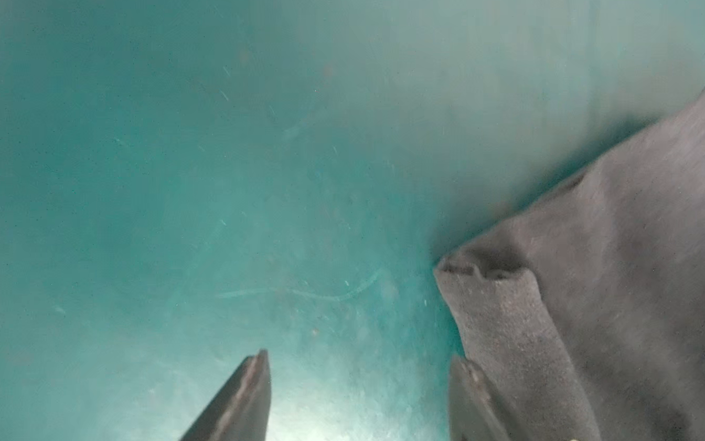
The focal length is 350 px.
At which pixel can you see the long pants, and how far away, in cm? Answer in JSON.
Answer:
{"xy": [680, 283], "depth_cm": 25.0}

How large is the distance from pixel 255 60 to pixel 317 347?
196 mm

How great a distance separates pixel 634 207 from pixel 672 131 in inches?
2.78

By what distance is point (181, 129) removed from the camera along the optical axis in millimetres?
247

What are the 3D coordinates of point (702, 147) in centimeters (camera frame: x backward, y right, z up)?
(-26.6, 27.8, 5.5)

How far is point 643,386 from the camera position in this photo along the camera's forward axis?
23.7cm

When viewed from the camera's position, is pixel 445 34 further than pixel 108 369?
Yes

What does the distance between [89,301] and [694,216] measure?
1.405 feet

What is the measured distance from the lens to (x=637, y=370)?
9.40 inches

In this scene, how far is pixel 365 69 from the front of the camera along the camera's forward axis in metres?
0.26

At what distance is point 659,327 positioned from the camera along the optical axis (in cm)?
24.4

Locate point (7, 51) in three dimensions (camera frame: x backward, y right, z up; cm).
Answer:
(-24.7, -24.4, 11.3)

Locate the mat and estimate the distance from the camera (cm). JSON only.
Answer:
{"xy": [190, 146], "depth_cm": 24.6}

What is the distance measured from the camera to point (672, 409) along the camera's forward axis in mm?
234

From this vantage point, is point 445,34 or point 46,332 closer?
point 46,332

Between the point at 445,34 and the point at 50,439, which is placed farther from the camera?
the point at 445,34

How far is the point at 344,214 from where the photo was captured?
24.7 centimetres

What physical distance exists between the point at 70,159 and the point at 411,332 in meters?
0.25

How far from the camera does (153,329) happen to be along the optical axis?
0.23 m
